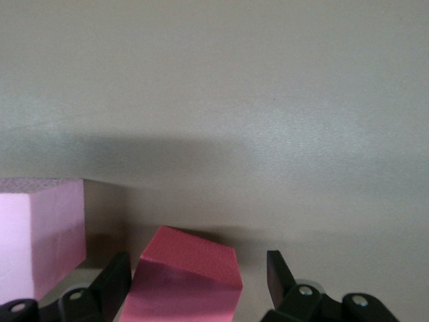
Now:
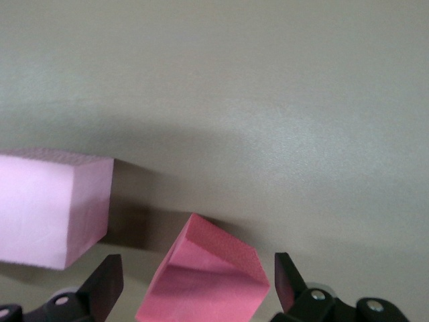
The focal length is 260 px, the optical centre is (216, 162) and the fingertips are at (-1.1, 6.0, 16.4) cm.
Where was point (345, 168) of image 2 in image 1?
[323, 156]
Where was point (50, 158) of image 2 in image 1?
[6, 189]
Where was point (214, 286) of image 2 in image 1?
[183, 294]
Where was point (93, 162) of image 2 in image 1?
[56, 186]
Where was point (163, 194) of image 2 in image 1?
[139, 209]
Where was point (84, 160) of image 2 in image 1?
[45, 186]
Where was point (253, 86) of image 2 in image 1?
[216, 84]
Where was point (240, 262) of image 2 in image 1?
[208, 268]
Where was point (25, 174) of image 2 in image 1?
out of view
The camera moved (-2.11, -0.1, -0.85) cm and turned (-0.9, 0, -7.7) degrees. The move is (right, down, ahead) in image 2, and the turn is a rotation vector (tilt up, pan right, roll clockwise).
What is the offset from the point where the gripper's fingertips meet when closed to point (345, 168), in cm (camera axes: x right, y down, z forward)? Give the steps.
Match in image 1: (323, 156)
Lens distortion: small
With the camera's turn undone = (323, 156) rotated by (0.9, 0, 7.7) degrees = (323, 166)
Disparity in x = 323 - 345 = -22 px
Pixels from centre = 323 - 216 = 107 px
Depth = (focal length * move right - pixels from centre * move ahead) / disparity = (260 * (-2.11) - 107 * (-0.85)) / (-22) = (-548.6 - (-90.95)) / (-22) = -457.65 / (-22) = 20.8 cm
Right of the camera = (x - centre x) * depth / focal length = (345 - 216) * 20.8 / 260 = 10.3 cm
Down from the camera = (y - centre y) * depth / focal length = (168 - 162) * 20.8 / 260 = 0.5 cm
From the fingertips = (right, down, depth) - fingertips = (10.3, 0.5, 20.8) - (-1.1, 6.0, 16.4) = (11.4, -5.5, 4.4) cm
Between the fingers? no
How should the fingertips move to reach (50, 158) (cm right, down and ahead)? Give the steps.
Match in image 1: (6, 189)
Lens distortion: small
With the camera's turn undone = (6, 189) rotated by (0.9, 0, 7.7) degrees = (5, 157)
Disparity in x = 5 - 50 = -45 px
Pixels from centre = 5 - 216 = -211 px
Depth = (focal length * move right - pixels from centre * move ahead) / disparity = (260 * (-2.11) - (-211) * (-0.85)) / (-45) = (-548.6 - 179.35) / (-45) = -727.95 / (-45) = 16.2 cm
Right of the camera = (x - centre x) * depth / focal length = (50 - 216) * 16.2 / 260 = -10.3 cm
Down from the camera = (y - centre y) * depth / focal length = (158 - 162) * 16.2 / 260 = -0.2 cm
From the fingertips = (right, down, depth) - fingertips = (-10.3, -0.2, 16.2) - (-1.1, 6.0, 16.4) = (-9.2, -6.2, -0.2) cm
Between the fingers? no
